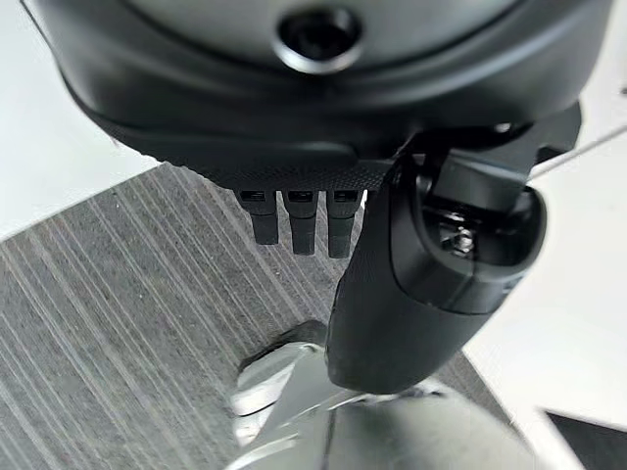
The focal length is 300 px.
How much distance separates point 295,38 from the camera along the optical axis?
0.143 ft

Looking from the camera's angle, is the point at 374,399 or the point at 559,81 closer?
the point at 559,81

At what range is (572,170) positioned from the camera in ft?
1.046

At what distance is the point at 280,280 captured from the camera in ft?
1.884

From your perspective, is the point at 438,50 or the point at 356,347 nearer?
the point at 438,50

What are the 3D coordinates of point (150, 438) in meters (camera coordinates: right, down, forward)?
(-0.295, 0.319, 0.494)

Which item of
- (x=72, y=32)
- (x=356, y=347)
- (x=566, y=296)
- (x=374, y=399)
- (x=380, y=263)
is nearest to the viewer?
(x=72, y=32)

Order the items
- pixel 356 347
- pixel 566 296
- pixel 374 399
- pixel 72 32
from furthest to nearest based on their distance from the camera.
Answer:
1. pixel 566 296
2. pixel 374 399
3. pixel 356 347
4. pixel 72 32

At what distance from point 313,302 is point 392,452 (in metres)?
0.490

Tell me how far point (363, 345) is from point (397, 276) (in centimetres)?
3.1

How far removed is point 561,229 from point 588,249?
3.5 centimetres

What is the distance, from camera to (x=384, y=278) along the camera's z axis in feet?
0.224

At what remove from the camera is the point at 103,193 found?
20.99 inches

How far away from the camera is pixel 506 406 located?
0.647 meters

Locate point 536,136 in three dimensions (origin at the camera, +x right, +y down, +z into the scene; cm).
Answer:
(3.9, -2.1, 5.6)

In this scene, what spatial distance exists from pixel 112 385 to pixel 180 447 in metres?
0.155

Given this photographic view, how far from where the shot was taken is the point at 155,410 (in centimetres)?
50.0

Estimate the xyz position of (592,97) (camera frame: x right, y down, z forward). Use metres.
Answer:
(0.244, -0.138, 0.272)

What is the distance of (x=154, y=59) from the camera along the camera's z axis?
0.146ft

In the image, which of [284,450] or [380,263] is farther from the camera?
[284,450]

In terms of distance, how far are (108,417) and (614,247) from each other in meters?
0.752

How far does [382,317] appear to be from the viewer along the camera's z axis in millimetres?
75

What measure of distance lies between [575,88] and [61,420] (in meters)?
0.711
